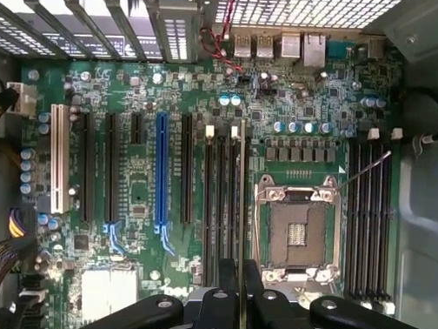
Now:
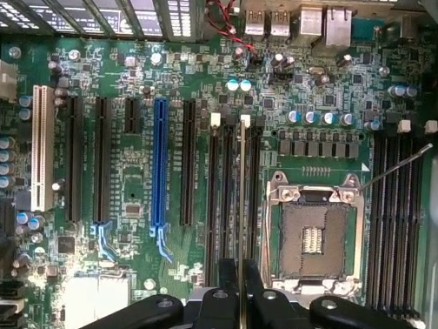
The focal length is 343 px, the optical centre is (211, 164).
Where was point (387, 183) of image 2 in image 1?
[361, 183]
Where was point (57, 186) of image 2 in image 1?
[73, 191]
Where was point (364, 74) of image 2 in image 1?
[339, 88]
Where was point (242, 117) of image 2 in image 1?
[233, 127]
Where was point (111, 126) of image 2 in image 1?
[119, 138]
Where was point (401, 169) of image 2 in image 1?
[372, 170]
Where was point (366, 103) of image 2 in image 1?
[341, 113]
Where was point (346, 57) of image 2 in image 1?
[322, 74]
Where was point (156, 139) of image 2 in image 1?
[159, 148]
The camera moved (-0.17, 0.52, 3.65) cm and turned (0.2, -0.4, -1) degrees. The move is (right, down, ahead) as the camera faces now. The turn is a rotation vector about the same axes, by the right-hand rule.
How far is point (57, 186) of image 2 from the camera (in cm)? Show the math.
In image 1: (73, 191)
Lens distortion: small
With the camera's turn undone = (73, 191) rotated by (-0.2, 0.4, 1) degrees = (75, 190)
Parallax in x = 75 - 57 = 18 px
Pixels from centre = 75 - 211 = -136 px
Depth = (focal length × move right - pixels from centre × move ahead) / parallax = (343 × (-0.17) - (-136) × 3.65) / 18 = (-58.31 - (-496.4)) / 18 = 438.09 / 18 = 24.3 cm
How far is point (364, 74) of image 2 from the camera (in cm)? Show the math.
In image 1: (339, 88)
Lens distortion: small
With the camera's turn undone = (339, 88) rotated by (-0.2, 0.4, 1) degrees = (343, 91)
Parallax in x = 343 - 364 = -21 px
Pixels from centre = 343 - 211 = 132 px
Depth = (focal length × move right - pixels from centre × move ahead) / parallax = (343 × (-0.17) - 132 × 3.65) / (-21) = (-58.31 - 481.8) / (-21) = -540.11 / (-21) = 25.7 cm
